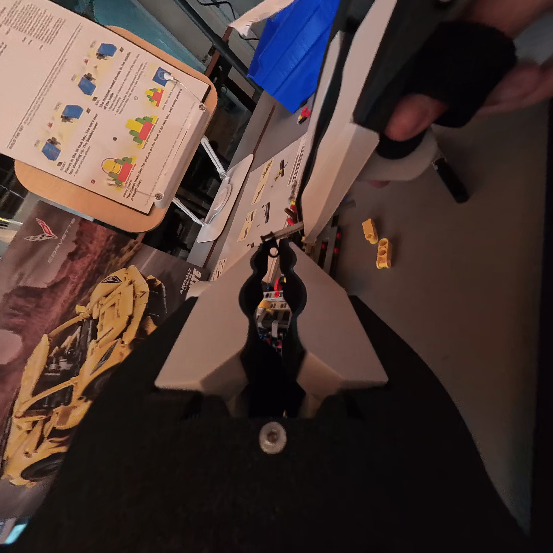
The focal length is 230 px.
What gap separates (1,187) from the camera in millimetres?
3043

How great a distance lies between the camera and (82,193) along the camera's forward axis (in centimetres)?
39.9

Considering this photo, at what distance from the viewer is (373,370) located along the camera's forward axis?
0.223ft

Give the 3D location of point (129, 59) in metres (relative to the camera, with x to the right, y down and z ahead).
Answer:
(-0.269, -0.397, 0.424)

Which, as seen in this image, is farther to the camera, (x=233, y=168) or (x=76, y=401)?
(x=233, y=168)

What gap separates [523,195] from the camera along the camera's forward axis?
0.129m

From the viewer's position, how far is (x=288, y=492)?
0.139 feet

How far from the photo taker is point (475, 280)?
131 mm

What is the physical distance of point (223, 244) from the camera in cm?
46.5

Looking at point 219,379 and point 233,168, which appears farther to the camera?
point 233,168

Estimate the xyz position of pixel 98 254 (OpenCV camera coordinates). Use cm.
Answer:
(-27.1, -3.4, 35.4)

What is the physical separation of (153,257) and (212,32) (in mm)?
654

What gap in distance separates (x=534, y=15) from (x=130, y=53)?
0.590m

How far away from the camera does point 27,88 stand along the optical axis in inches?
15.31

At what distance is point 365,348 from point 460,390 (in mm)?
86

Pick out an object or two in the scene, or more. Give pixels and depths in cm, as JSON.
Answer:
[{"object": "black marker", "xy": [449, 183], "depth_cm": 15.6}, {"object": "sheet stand", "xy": [92, 204], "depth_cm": 40.2}, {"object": "axle", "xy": [289, 232], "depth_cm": 13.9}, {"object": "blue bin", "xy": [287, 60], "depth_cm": 36.5}]

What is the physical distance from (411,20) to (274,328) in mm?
187

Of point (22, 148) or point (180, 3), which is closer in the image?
point (22, 148)
